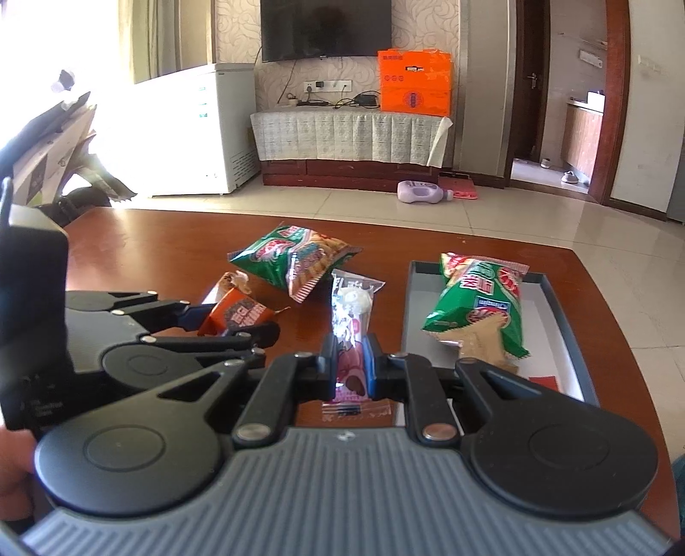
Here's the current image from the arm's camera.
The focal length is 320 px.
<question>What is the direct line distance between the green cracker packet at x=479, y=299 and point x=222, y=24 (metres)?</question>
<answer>2.71m.</answer>
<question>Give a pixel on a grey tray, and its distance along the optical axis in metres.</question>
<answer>x=544, y=333, 0.31m</answer>
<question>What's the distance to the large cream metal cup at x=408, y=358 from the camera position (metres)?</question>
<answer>I can't see the large cream metal cup here.</answer>
